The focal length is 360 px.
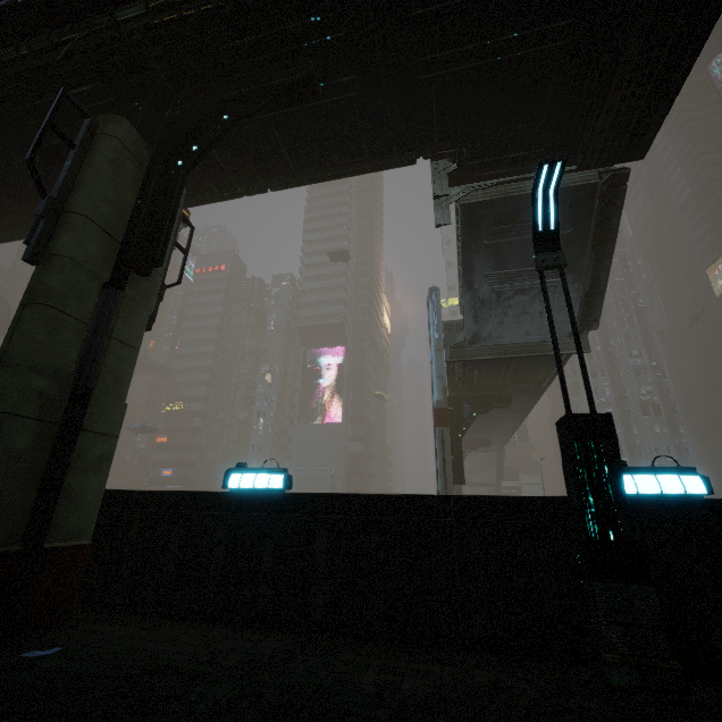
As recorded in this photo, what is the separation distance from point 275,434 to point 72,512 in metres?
62.1

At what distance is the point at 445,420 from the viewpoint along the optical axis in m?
20.1

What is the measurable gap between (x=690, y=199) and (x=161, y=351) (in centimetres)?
11224

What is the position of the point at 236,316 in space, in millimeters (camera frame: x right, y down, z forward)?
(-26160, -9399, 76411)

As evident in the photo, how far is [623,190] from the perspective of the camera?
1152 centimetres

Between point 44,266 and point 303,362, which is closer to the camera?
point 44,266

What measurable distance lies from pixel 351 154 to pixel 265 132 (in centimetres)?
239

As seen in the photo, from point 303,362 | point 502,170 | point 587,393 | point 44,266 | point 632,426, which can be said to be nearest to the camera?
point 587,393

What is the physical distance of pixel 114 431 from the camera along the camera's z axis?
266 inches

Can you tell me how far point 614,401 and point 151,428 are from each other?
69717mm

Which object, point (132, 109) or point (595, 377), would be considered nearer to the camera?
point (132, 109)

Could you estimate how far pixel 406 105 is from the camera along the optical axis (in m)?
9.01

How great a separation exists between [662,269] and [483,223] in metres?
89.1

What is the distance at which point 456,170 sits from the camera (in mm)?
11812

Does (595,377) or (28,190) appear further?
(595,377)

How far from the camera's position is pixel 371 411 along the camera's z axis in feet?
235

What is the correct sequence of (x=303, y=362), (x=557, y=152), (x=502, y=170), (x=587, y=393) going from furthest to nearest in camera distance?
(x=303, y=362) > (x=502, y=170) > (x=557, y=152) > (x=587, y=393)

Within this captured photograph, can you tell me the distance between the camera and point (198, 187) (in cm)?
1153

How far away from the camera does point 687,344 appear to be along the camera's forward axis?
2697 inches

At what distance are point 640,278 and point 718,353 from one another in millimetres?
19258

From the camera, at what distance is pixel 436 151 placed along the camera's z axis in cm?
1037

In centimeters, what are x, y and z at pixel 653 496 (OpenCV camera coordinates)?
(414, 192, 515)

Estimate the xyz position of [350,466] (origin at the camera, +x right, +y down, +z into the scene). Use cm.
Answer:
(-184, 1796, 6208)
